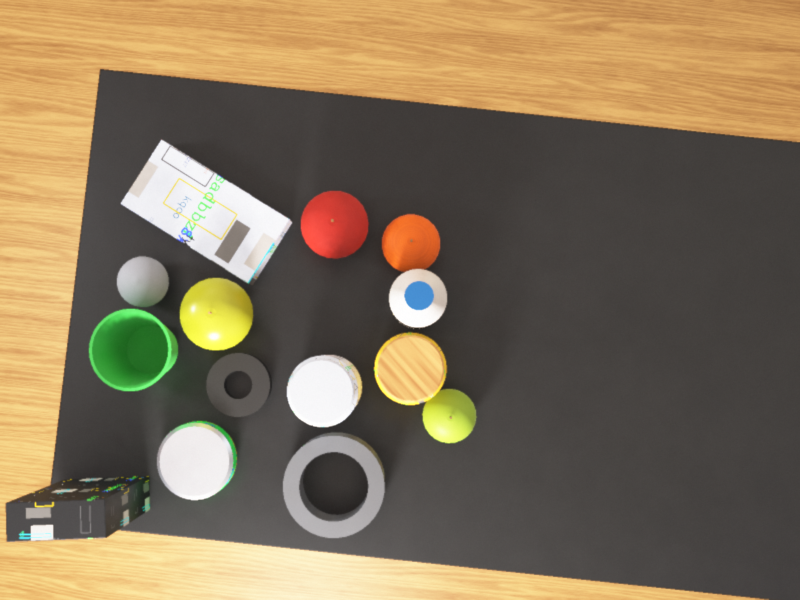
Length of the straight line joining the ball @ column 142, row 281 and the can @ column 196, row 460?
1. 21 centimetres
2. 12 centimetres
1. 21 centimetres

From this vantage point, how far off is pixel column 65, row 487?
1. 113 centimetres
2. 245 centimetres
1. 113 centimetres

Please tell me the depth of the box @ column 206, row 212 as seen from the camera.
1. 119 centimetres
2. 16 centimetres
3. 62 centimetres
4. 32 centimetres
1. 119 centimetres

Camera-to-can @ column 196, row 460 range?
1. 67 centimetres
2. 118 centimetres
2. 118 centimetres

From the camera, how far is the bottle @ column 417, row 298?
1. 60 centimetres
2. 107 centimetres
2. 107 centimetres

How much deeper does pixel column 256, row 10 sit in the image than the ball @ column 142, row 281?
1. 138 centimetres
2. 50 centimetres
3. 83 centimetres
3. 83 centimetres

Pixel column 266, row 547 further away than pixel column 135, row 311?
1. No
2. Yes
2. Yes

